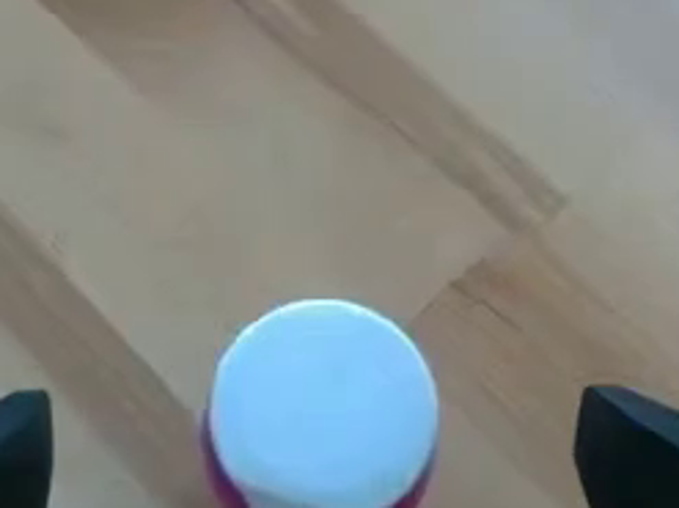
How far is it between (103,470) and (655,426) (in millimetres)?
135

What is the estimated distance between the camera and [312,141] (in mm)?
224

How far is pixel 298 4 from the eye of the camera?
0.237m

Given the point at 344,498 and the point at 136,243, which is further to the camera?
the point at 136,243

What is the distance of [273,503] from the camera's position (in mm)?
120

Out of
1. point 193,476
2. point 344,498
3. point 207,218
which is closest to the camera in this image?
point 344,498

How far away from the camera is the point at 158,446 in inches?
7.80

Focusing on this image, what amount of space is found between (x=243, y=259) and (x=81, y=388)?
0.159 feet

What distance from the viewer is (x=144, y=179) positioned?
0.720 ft

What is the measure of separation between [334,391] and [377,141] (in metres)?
0.112

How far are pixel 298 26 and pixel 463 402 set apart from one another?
105 millimetres

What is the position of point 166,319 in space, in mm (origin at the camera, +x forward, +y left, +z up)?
(208, 41, -16)

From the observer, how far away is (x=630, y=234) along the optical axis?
0.219 metres

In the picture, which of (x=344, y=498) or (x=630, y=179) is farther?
(x=630, y=179)

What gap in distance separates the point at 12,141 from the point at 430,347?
0.116m

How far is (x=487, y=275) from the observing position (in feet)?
0.703

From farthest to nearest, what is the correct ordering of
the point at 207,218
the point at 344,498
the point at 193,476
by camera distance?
the point at 207,218, the point at 193,476, the point at 344,498

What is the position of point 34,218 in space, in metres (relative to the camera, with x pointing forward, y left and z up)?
(0.215, 0.075, 0.009)

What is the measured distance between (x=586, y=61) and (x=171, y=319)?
12.3 centimetres

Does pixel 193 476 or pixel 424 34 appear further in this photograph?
pixel 424 34

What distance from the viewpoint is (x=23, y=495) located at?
88mm

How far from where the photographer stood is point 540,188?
22.2 centimetres

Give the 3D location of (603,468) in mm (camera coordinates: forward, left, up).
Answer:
(108, -31, -25)
